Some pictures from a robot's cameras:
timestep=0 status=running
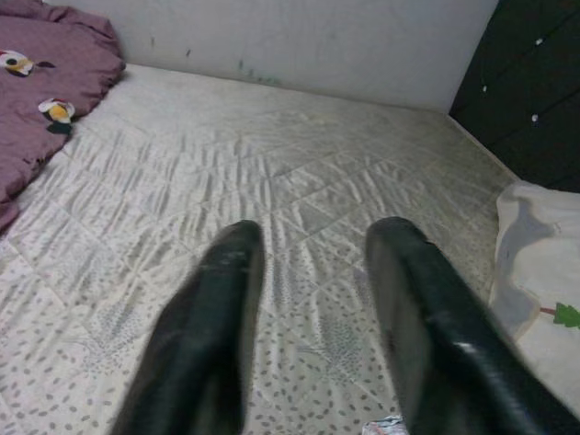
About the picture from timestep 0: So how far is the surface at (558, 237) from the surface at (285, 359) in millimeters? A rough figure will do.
464 mm

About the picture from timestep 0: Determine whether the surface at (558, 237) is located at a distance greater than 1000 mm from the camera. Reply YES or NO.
NO

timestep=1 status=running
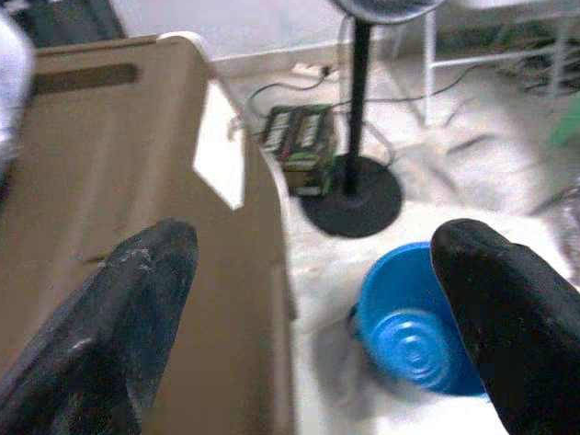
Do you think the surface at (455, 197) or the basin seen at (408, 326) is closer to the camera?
the basin seen at (408, 326)

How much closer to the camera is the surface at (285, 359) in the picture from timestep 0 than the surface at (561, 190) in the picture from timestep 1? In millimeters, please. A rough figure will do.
506 mm

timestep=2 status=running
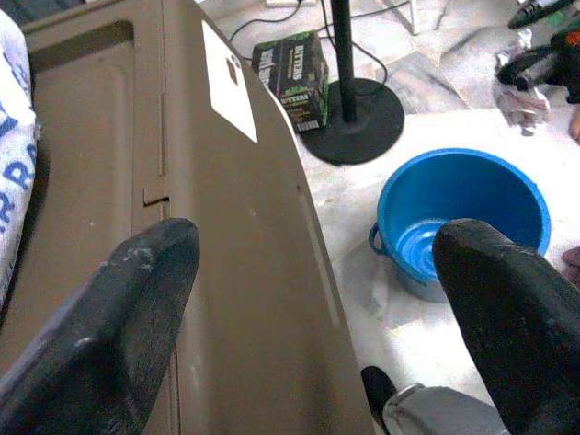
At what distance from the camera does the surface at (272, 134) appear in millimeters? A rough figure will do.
330 mm

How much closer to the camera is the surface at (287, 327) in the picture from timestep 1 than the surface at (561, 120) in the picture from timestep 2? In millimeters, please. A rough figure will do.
606 mm

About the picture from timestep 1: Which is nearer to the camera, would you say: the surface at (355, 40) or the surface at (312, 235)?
the surface at (355, 40)

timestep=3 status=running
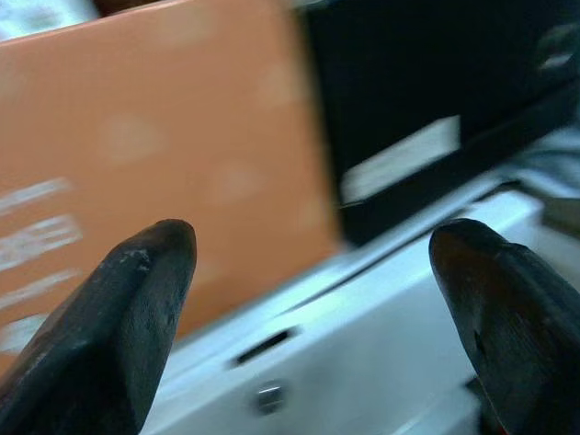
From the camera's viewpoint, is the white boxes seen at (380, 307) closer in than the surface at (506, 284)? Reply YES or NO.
NO

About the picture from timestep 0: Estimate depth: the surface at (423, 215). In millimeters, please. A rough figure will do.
833 mm

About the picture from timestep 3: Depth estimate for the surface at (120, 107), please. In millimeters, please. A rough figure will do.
123 mm

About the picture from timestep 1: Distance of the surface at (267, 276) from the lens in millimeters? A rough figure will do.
308 mm

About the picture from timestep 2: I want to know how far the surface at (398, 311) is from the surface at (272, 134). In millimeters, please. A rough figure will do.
602 mm

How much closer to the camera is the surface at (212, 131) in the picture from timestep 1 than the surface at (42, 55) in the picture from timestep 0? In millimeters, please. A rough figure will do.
742 mm

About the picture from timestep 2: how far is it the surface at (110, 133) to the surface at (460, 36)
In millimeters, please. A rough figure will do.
1141 mm

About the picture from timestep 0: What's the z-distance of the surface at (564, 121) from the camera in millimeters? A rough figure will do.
963 mm

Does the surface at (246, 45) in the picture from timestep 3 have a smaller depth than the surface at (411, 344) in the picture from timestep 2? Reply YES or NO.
YES

